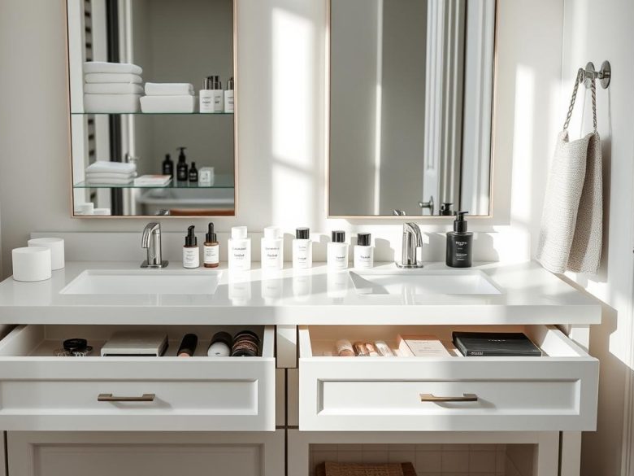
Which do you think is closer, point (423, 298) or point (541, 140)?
point (423, 298)

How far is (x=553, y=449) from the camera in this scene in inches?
79.8

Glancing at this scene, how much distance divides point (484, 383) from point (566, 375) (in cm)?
18

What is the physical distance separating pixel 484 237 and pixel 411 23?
2.31ft

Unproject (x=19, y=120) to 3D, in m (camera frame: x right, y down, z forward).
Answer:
(-0.93, -0.37, 2.49)

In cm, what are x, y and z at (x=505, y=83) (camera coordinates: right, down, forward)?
(59, -48, 253)

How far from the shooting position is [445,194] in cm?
255

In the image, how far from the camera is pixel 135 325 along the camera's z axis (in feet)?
7.60

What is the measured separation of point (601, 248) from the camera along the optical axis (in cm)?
221

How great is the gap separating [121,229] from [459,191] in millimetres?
1087

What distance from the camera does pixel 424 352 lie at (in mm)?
2092

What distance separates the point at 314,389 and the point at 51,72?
4.41 ft

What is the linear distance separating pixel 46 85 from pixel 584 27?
5.32 feet

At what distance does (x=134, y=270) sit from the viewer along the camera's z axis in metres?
2.39

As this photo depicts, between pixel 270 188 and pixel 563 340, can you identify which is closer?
pixel 563 340

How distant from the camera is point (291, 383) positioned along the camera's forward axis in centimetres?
198

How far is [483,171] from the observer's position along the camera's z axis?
8.33ft

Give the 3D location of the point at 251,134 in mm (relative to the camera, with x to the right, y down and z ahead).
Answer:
(-205, -323, 2506)

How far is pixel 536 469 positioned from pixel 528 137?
1.03 meters

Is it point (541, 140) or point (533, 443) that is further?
point (541, 140)

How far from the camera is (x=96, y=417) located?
72.7 inches
